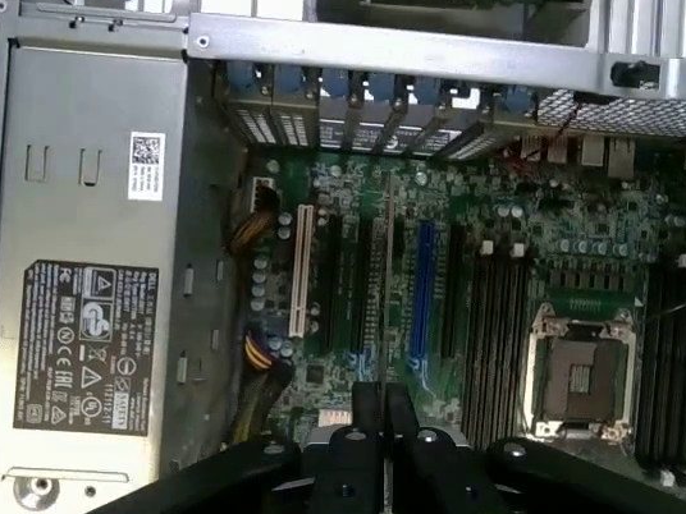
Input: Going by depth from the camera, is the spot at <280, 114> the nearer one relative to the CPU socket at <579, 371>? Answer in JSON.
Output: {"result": true}
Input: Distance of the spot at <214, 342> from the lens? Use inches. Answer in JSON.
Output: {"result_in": 10.9}
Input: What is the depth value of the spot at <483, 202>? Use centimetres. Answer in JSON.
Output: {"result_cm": 34.4}
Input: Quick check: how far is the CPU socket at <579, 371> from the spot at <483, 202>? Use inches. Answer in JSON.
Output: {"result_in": 5.3}
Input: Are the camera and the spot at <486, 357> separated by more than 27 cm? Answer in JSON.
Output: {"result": true}
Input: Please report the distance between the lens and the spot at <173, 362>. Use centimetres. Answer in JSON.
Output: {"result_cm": 20.3}
